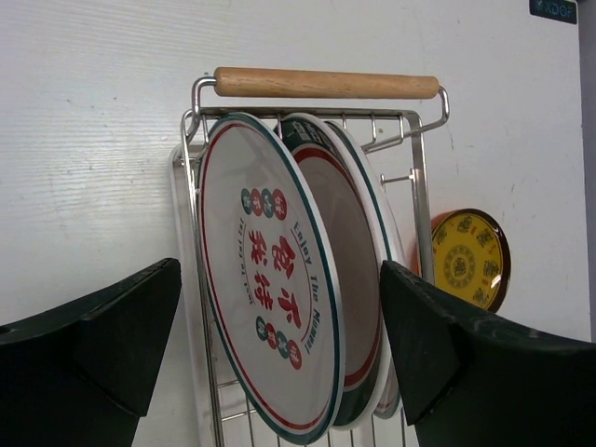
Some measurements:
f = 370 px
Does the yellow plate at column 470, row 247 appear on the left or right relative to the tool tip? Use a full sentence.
Horizontally, the yellow plate at column 470, row 247 is offset from the gripper to the right.
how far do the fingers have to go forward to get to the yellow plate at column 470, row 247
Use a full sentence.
Projected onto the approach axis, the distance from the fingertips to the yellow plate at column 470, row 247 comes to 196 mm.
